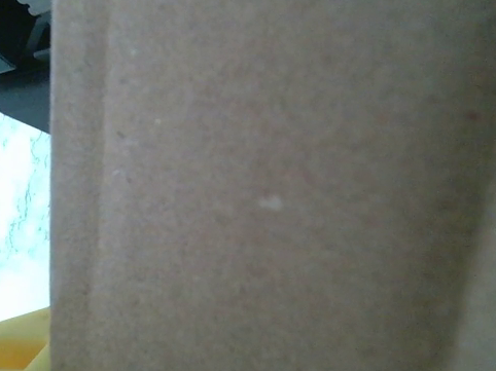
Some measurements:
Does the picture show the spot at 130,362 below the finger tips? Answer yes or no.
yes
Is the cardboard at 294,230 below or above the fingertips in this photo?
above
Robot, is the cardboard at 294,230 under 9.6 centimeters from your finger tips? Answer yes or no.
yes
